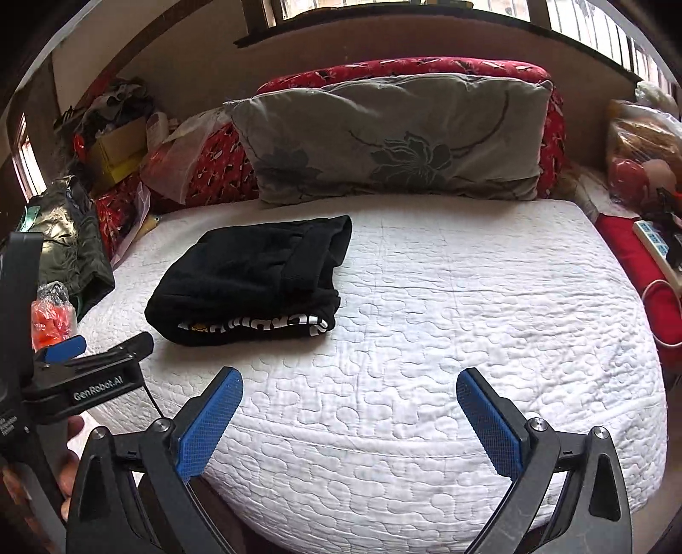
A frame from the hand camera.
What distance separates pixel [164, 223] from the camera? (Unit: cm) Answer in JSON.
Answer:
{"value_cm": 64.7}
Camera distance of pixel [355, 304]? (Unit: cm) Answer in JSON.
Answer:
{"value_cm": 32.1}
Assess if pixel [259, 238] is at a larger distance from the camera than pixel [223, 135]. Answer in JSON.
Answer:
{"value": false}
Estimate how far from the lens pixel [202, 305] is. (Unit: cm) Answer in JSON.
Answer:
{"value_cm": 26.8}
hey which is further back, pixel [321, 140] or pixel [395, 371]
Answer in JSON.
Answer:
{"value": "pixel [321, 140]"}
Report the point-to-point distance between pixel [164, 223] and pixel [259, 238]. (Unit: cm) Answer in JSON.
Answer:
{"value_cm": 58.0}
